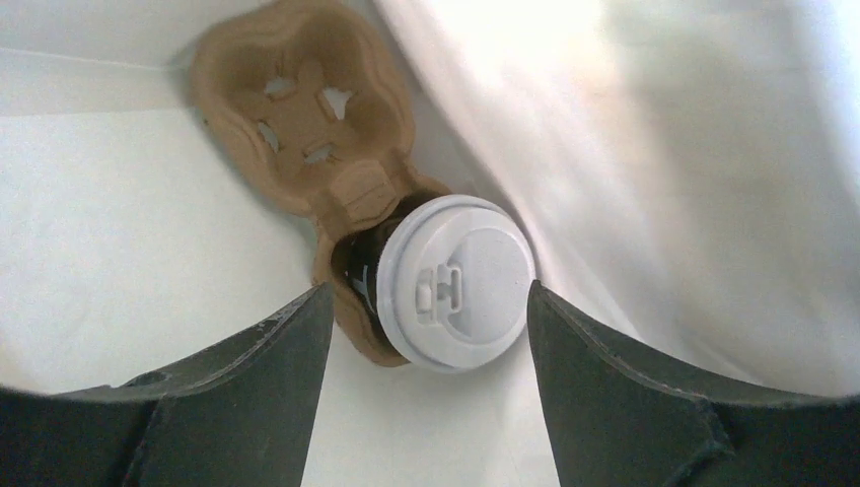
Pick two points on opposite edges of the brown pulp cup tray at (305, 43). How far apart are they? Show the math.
Actual span ≈ 9.0 cm
Edge pixels: (285, 210), (413, 126)
Span in pixels = √((413 − 285)² + (210 − 126)²) = 153 px
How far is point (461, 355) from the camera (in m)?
0.221
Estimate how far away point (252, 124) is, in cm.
22.6
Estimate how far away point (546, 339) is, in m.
0.124
